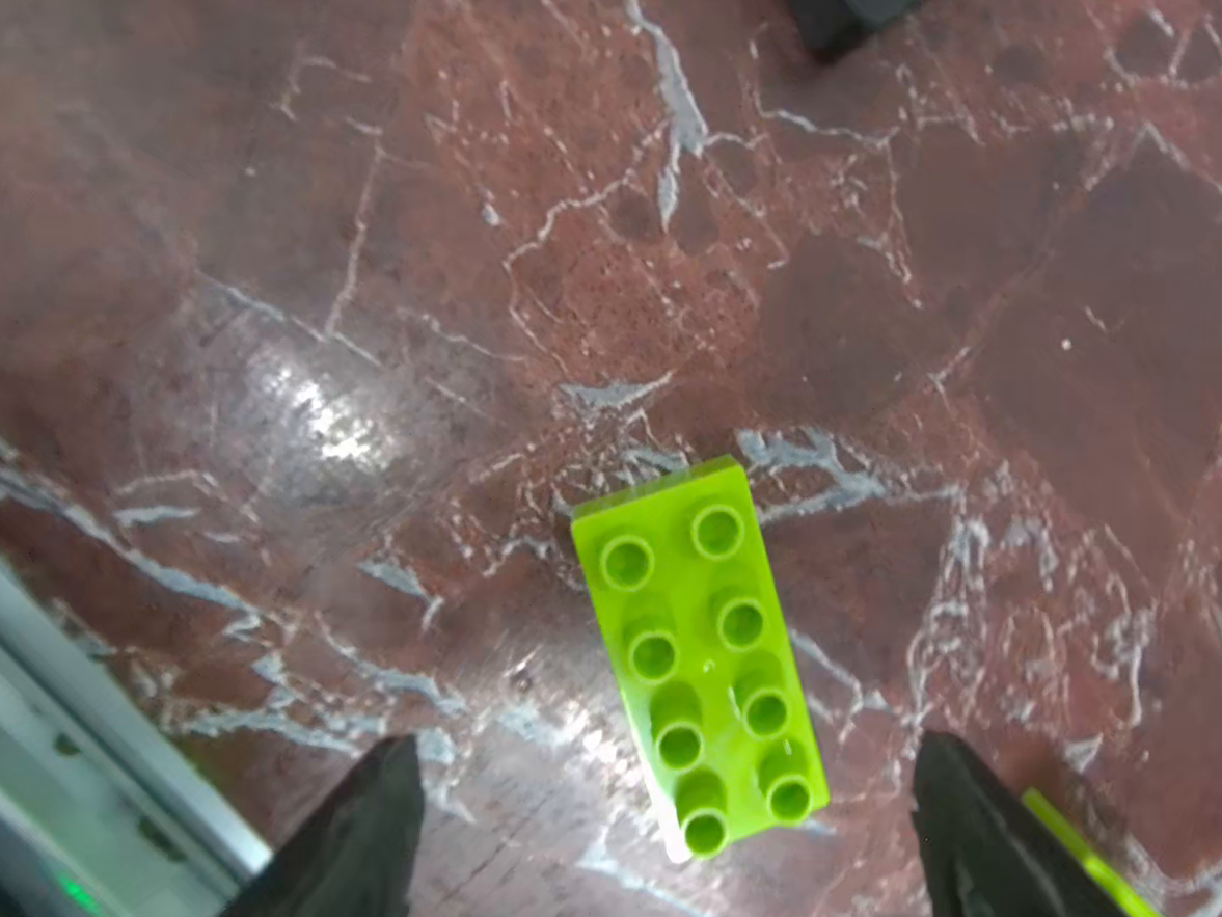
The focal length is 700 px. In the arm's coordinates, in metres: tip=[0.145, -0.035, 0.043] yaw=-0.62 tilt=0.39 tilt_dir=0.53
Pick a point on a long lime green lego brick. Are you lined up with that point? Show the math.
Long lime green lego brick: pixel (701, 654)
Going straight down, the gripper lands at: (639, 667)
Offset right in the image: about 0.011 m
Offset up in the image: about 0.000 m
Image right, in the arm's axes = (cos(yaw), sin(yaw)) = (cos(-0.62), sin(-0.62)) = (0.814, -0.581)
Image up, in the arm's axes = (-sin(yaw), cos(yaw)) = (0.581, 0.814)
Move = offset right * image right + offset up * image up = 0.011 * (0.814, -0.581) + 0.000 * (0.581, 0.814) = (0.009, -0.006) m
Target = tip + move = (0.145, -0.035) + (0.009, -0.006) = (0.154, -0.041) m
Length of the move = sqrt(0.009^2 + (-0.006)^2) = 0.011 m
Lined up (within 0.02 m)? 0.011 < 0.02, so yes
